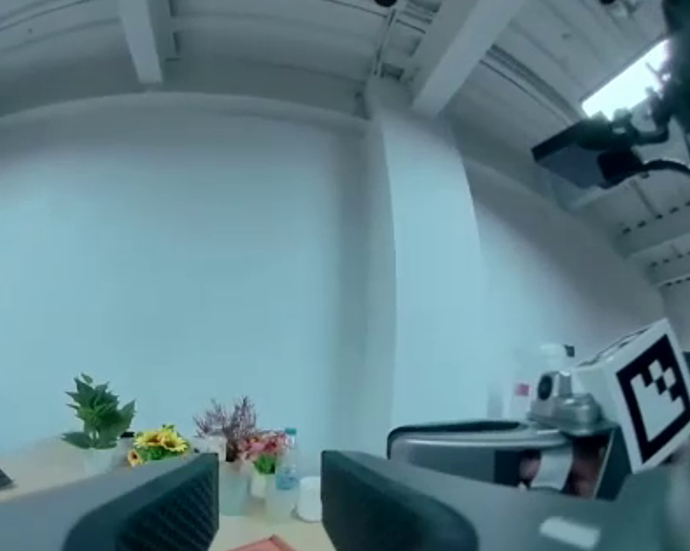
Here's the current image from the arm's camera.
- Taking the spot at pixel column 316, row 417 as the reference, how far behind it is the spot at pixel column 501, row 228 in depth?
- 0.9 m.
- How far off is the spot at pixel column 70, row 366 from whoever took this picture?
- 0.7 m.
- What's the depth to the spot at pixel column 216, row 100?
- 1.4 m.
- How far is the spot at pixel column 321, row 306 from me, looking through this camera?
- 1.3 m.
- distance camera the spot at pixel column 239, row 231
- 1.2 m.
